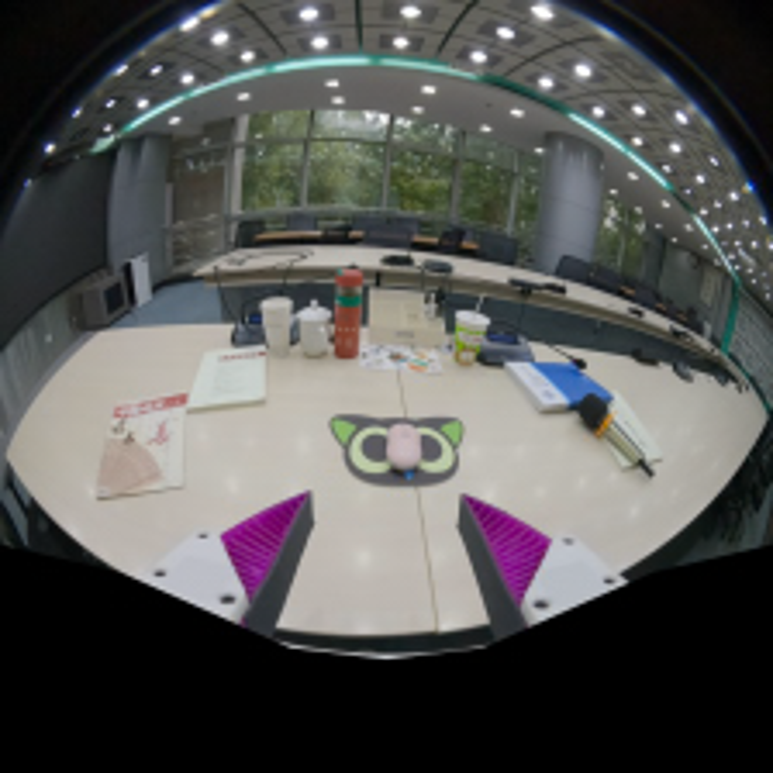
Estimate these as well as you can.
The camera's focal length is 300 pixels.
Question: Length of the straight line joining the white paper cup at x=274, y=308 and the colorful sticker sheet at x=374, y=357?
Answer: Around 28.5 centimetres.

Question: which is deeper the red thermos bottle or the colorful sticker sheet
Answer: I think the colorful sticker sheet.

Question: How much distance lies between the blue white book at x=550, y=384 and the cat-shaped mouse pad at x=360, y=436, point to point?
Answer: Straight line: 51.1 centimetres.

